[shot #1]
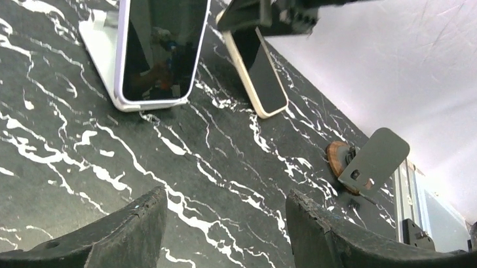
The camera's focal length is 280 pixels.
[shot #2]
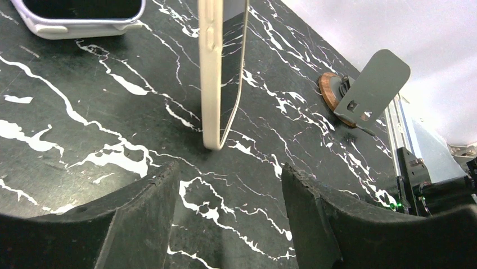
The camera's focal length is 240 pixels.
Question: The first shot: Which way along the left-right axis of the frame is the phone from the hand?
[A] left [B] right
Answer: [A]

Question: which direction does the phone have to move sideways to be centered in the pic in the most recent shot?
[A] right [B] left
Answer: [A]

